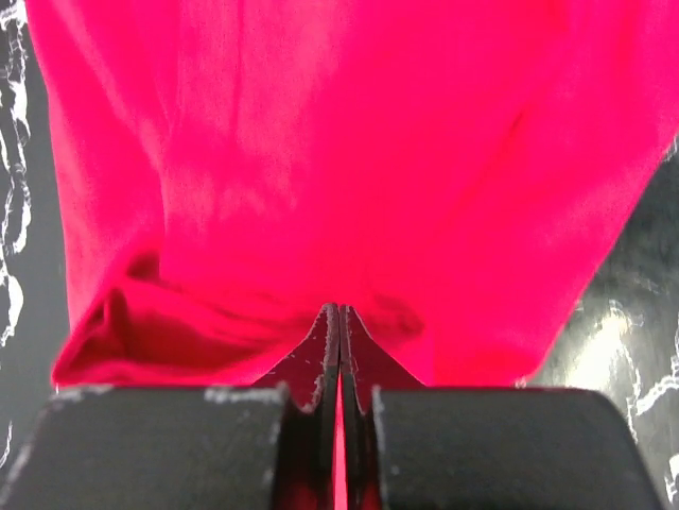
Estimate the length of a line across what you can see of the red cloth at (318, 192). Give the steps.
Real span: about 23.6 cm
Opposite edges: (59, 192), (641, 192)
Apparent span = 641 - 59 = 582 px
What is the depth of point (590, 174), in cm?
14.4
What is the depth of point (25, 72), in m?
0.187
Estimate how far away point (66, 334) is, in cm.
21.3
